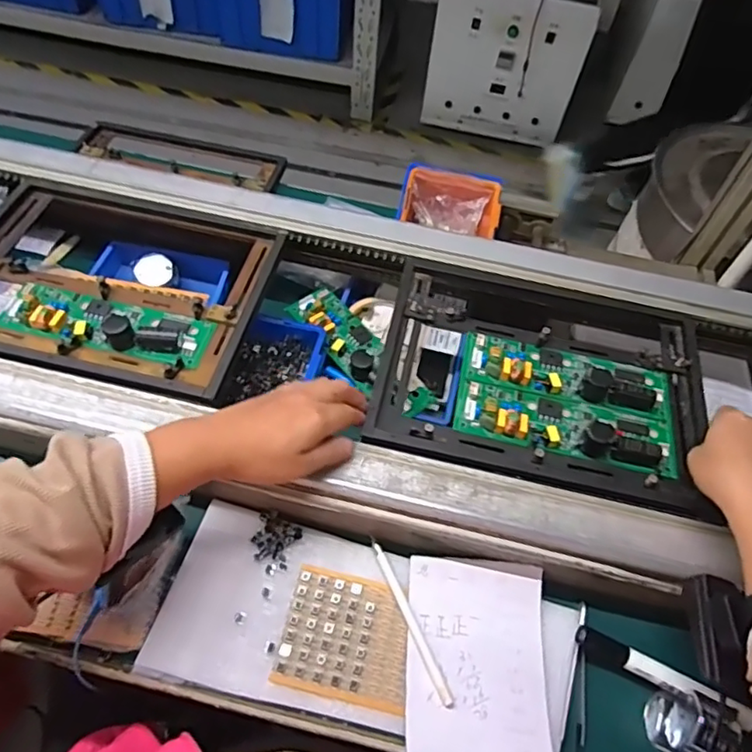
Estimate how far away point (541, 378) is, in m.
0.531
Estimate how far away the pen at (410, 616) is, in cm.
43.2
